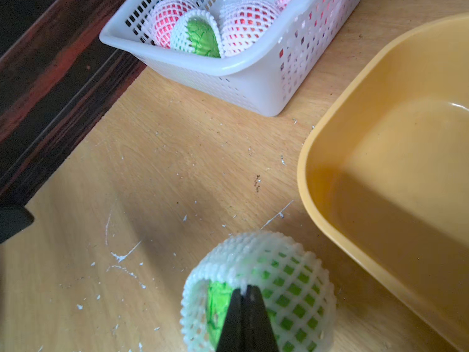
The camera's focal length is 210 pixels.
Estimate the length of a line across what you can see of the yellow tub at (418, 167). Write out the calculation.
Real size ≈ 16.5 cm
Edge pixels: (418, 27), (418, 314)
Apparent size = 314 - 27 = 287 px
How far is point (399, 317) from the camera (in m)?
0.137
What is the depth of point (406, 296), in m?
0.093
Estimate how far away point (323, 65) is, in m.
0.252
